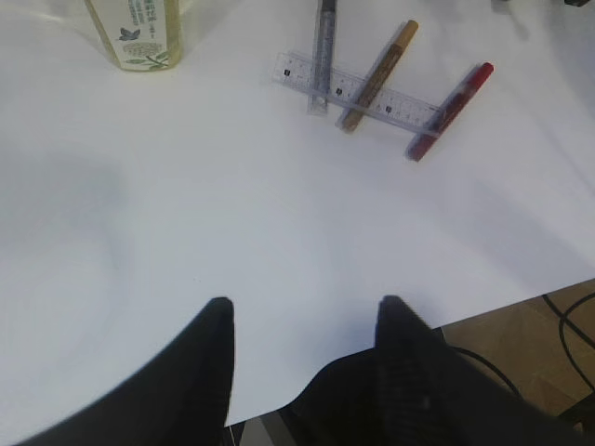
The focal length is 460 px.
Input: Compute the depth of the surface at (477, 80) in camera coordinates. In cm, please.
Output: 45.3 cm
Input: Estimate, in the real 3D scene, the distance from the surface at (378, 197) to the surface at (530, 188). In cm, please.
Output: 16.3 cm
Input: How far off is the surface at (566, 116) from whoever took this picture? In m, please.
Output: 0.483 m
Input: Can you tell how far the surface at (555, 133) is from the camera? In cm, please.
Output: 47.8 cm
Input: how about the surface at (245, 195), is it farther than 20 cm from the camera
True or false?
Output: True
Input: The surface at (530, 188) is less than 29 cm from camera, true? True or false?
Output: False
